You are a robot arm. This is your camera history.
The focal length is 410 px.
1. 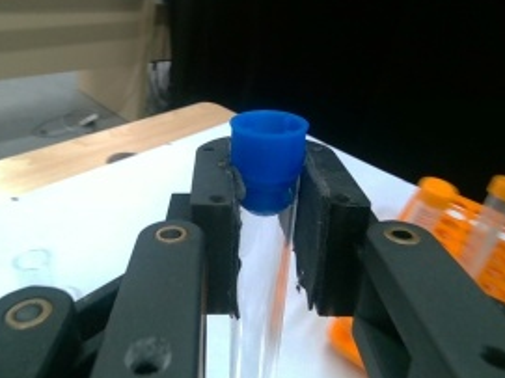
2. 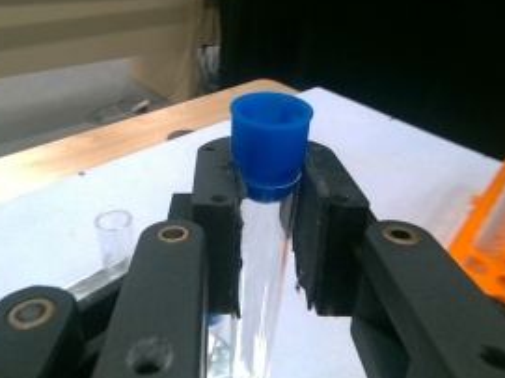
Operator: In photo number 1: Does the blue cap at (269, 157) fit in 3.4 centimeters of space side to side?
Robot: yes
